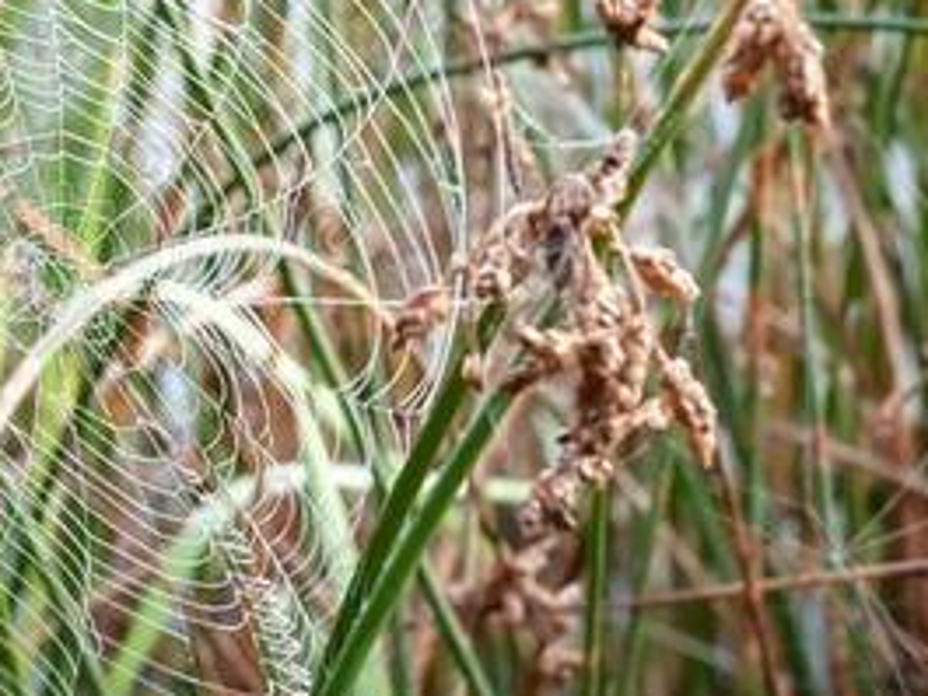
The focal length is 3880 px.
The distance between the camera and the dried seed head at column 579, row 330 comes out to 664 mm.
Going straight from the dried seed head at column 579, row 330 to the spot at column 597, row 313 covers 6 mm.
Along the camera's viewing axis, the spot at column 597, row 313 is 660 mm out.
